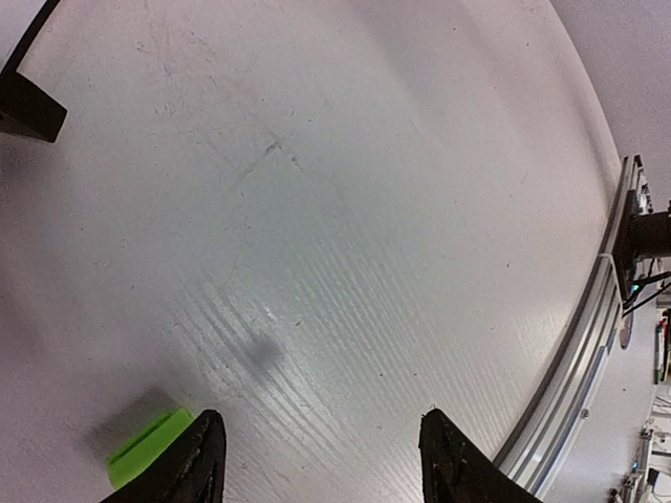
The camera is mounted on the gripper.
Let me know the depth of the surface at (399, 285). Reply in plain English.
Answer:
I'd estimate 17.2 centimeters.
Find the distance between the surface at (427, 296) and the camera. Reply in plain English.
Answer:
That's 18.1 centimeters.
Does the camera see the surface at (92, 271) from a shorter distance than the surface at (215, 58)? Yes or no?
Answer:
Yes.
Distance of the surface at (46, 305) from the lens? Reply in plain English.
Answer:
The depth is 9.7 centimeters.
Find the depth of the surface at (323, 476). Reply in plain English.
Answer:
About 14.1 centimeters from the camera.
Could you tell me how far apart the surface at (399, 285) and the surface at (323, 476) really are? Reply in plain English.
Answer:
About 9.9 centimeters.
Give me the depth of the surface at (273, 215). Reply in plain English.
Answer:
Around 14.3 centimeters.
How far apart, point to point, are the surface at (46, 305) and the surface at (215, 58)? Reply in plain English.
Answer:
I get 12.0 centimeters.
